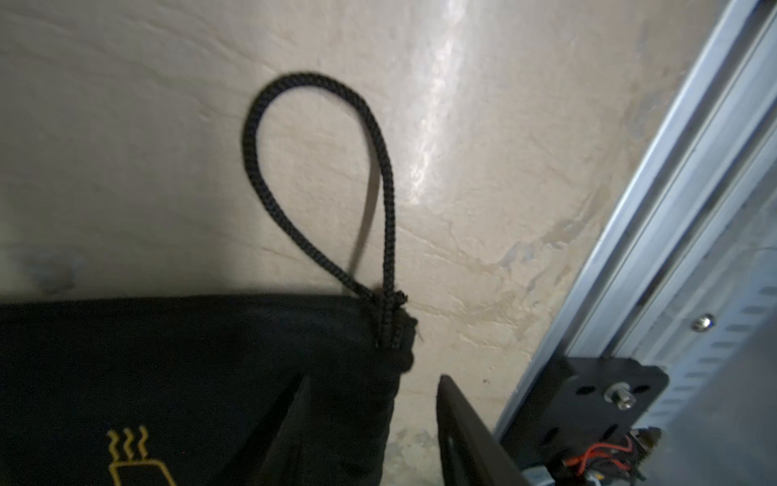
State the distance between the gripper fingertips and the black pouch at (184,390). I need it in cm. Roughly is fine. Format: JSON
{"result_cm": 6}

